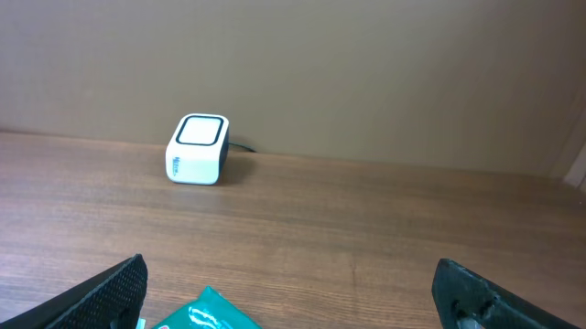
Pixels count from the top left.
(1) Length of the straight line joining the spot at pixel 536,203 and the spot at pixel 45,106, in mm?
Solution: ~991 millimeters
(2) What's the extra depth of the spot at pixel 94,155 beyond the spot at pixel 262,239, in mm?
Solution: ~191 millimeters
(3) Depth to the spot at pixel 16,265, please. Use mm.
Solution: ~324 millimeters
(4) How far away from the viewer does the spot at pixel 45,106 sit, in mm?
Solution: ~632 millimeters
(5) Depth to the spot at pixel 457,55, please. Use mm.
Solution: ~539 millimeters
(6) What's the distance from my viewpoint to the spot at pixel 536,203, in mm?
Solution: ~526 millimeters
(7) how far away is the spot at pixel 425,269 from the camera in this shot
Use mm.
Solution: ~358 millimeters
